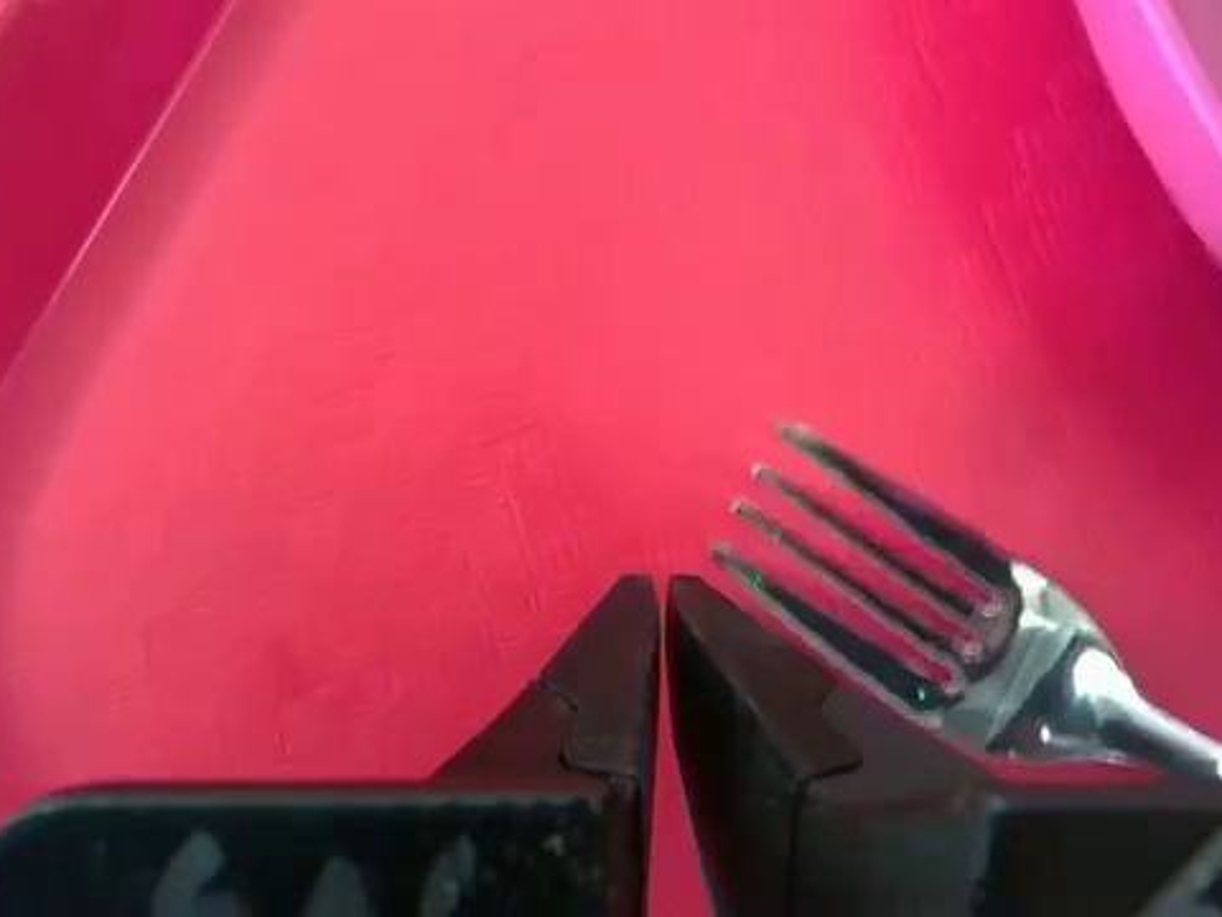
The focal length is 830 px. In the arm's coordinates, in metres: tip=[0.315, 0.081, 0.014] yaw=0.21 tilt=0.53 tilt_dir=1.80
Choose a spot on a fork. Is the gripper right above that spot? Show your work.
Fork: at (1022, 689)
Going straight down, the gripper lands at: (649, 611)
Offset right in the image ≈ 0.058 m
Offset up in the image ≈ -0.012 m
Image right, in the arm's axes = (cos(yaw), sin(yaw)) = (cos(0.21), sin(0.21)) = (0.978, 0.208)
Image up, in the arm's axes = (-sin(yaw), cos(yaw)) = (-0.208, 0.978)
Move = offset right × image right + offset up × image up = 0.058 × (0.978, 0.208) + (-0.012) × (-0.208, 0.978) = (0.059, 0.000) m
Goal = tip + move = (0.315, 0.081) + (0.059, 0.000) = (0.374, 0.081) m
Length of the move = √(0.059² + 0.000²) = 0.059 m
Lined up (within 0.02 m)? 0.059 ≥ 0.02, so no
